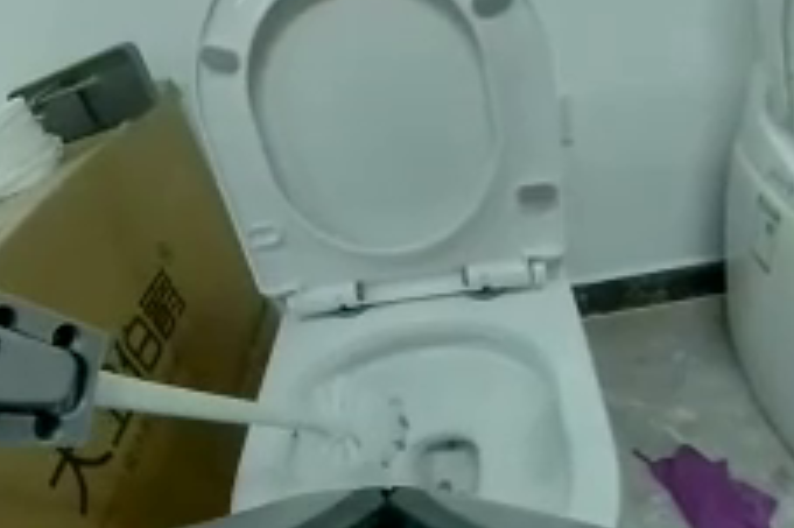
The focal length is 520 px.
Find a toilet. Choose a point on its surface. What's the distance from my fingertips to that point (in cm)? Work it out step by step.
Where the fingertips would meet: pixel (358, 481), depth: about 10.7 cm
Toilet: pixel (379, 110), depth: about 52.2 cm
Ahead = object depth - fingertip depth = 52.2 - 10.7 = 41.5 cm
Right of the fingertips: about -0.5 cm
Down from the fingertips: about -17.8 cm
Distance = sqrt(ahead^2 + right^2 + down^2) = sqrt(41.5^2 + (-0.5)^2 + (-17.8)^2) = 45.2 cm
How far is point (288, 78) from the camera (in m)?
0.514
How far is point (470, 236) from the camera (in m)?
0.564
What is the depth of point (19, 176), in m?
0.592
